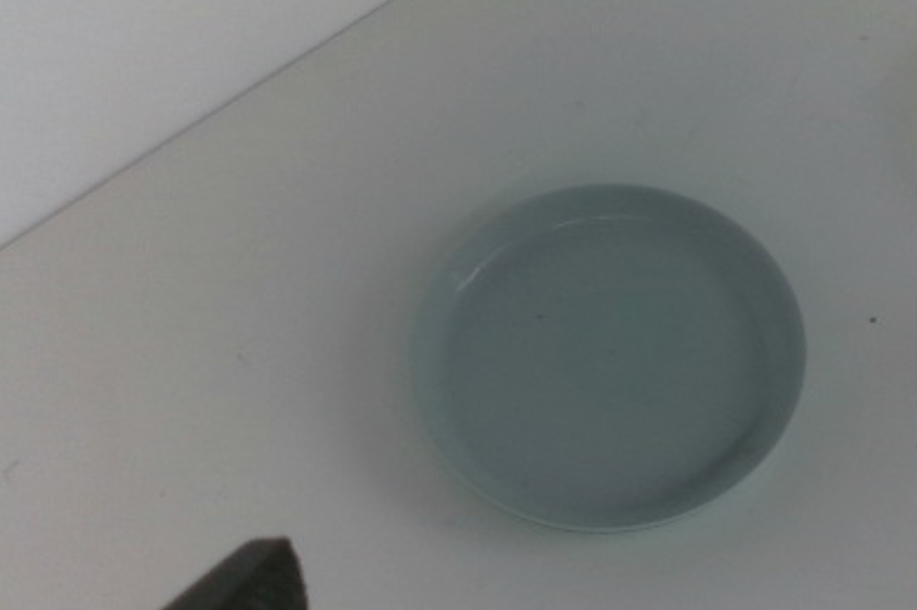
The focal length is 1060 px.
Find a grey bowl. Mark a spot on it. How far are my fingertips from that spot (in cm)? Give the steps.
Where the fingertips would meet: pixel (651, 598), depth ≈ 11.9 cm
Grey bowl: pixel (611, 349), depth ≈ 53.0 cm
Ahead = object depth − fingertip depth = 53.0 − 11.9 = 41.1 cm
Right of the fingertips ≈ -0.7 cm
Down from the fingertips ≈ -2.5 cm
Straight-line distance = √(ahead² + right² + down²) = √(41.1² + (-0.7)² + (-2.5)²) = 41.2 cm
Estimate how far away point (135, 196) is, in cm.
59.5
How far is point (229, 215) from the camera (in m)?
0.586
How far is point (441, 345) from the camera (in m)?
0.534
